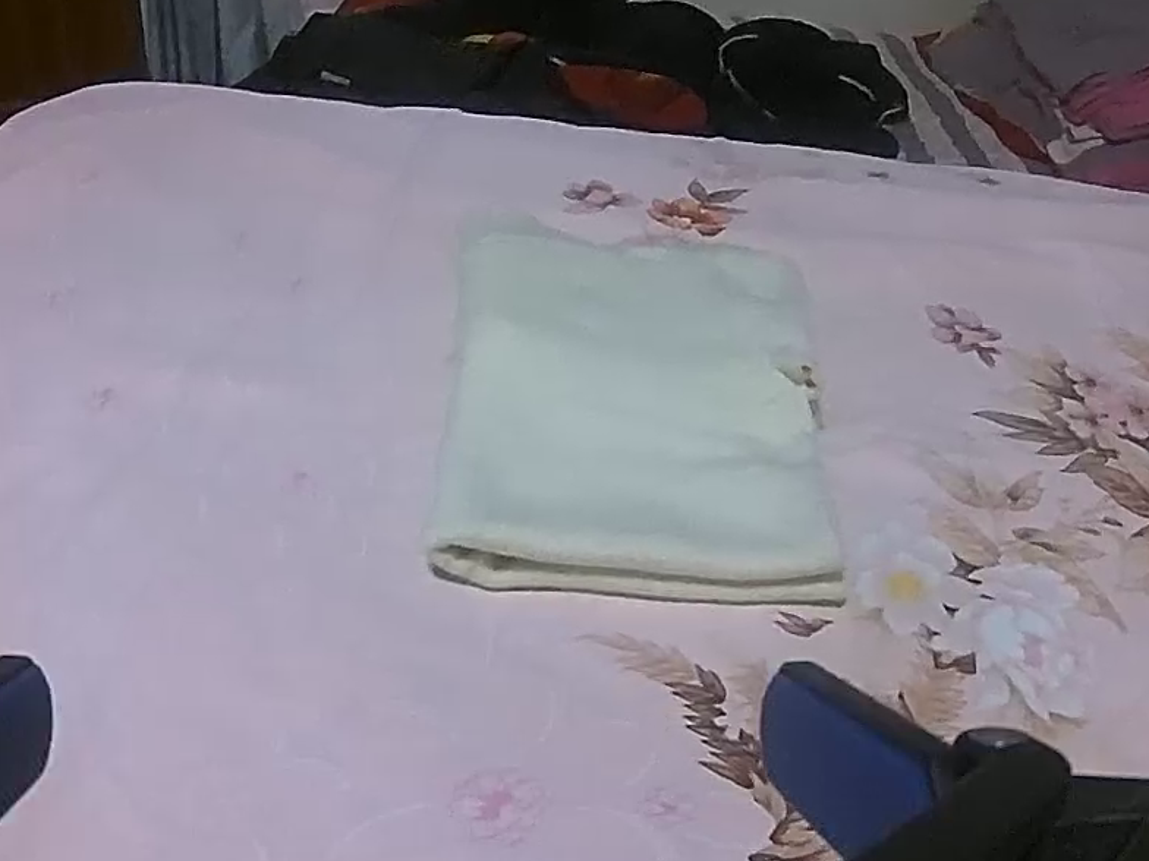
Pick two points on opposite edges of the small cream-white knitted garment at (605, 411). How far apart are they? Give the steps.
Actual span ~ 17.8 cm
Opposite edges: (448, 401), (820, 425)
Apparent span = sqrt((820 - 448)**2 + (425 - 401)**2) = 373 px
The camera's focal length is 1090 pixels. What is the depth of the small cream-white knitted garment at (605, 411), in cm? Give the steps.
Depth = focal length * actual span / apparent span = 1090 * 17.8 / 373 = 52.0 cm
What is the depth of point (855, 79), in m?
1.49
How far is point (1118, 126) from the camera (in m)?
1.39
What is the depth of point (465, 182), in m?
0.75
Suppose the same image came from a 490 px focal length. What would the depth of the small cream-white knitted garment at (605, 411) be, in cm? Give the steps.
Depth = focal length * actual span / apparent span = 490 * 17.8 / 373 = 23.4 cm
